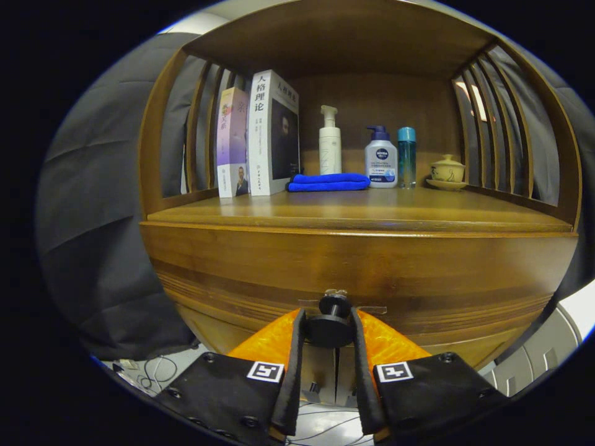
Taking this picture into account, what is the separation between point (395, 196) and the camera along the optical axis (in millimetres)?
252

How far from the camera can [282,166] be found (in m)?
0.353

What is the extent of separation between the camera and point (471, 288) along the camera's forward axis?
112mm

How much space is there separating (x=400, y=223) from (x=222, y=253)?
15.3 cm

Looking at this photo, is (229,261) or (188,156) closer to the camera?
(229,261)

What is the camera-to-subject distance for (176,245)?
0.663 feet

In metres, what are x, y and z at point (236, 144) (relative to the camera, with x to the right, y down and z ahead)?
(-0.112, -0.157, 0.323)

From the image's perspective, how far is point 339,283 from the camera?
0.147 meters

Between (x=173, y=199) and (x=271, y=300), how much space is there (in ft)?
0.791

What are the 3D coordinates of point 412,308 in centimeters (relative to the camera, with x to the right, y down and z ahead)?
(9.1, 8.1, 13.3)

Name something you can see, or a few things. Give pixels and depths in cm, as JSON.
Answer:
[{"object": "white pump bottle", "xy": [330, 141], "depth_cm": 35.6}, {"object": "wooden cabinet", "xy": [358, 267], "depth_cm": 13.9}, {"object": "saucer", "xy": [447, 186], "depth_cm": 30.9}, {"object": "countertop", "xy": [358, 210], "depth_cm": 16.8}, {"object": "folded blue cloth", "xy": [328, 181], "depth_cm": 32.7}, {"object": "dark blue pump", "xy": [381, 158], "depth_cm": 32.9}]

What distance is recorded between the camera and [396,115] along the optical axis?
0.386 metres

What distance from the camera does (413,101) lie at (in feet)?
1.175

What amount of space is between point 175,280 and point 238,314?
0.349 feet

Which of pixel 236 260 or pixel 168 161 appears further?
pixel 168 161

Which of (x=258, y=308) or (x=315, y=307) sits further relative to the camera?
(x=258, y=308)

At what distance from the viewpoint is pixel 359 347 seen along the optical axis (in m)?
0.079

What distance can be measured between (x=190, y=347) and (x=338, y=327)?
108.5 cm
